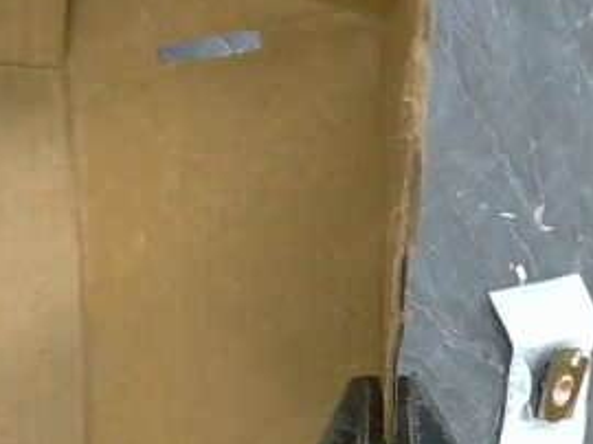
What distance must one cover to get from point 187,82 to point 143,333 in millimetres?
62

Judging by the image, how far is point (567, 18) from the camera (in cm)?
33.9

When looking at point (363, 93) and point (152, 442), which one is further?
point (152, 442)

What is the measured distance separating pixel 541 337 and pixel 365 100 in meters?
0.183

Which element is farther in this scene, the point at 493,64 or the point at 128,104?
the point at 493,64

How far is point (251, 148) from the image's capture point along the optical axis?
0.181m

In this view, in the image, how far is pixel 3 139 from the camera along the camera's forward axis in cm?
21.8

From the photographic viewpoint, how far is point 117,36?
208mm

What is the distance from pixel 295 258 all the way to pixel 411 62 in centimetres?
5.7

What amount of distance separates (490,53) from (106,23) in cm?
15.8

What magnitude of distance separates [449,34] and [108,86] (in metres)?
0.137

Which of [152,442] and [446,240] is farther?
[446,240]

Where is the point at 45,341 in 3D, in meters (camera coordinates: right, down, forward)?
(-0.063, 0.030, 0.223)

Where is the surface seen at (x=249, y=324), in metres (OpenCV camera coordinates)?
(-0.010, 0.022, 0.186)

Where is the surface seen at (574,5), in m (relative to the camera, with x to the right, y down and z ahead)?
(0.112, -0.087, 0.342)

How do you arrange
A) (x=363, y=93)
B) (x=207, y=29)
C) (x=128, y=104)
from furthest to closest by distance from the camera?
(x=128, y=104), (x=207, y=29), (x=363, y=93)

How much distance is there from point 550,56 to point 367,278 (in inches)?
8.12

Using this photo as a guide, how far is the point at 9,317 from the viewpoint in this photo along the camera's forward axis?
21.9 cm

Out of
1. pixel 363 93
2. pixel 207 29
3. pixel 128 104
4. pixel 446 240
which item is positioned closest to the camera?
pixel 363 93

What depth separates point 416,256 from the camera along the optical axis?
29.3cm

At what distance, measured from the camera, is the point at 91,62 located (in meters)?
0.218

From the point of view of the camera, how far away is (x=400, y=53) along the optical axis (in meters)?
0.137

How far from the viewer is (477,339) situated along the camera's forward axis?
1.006 ft
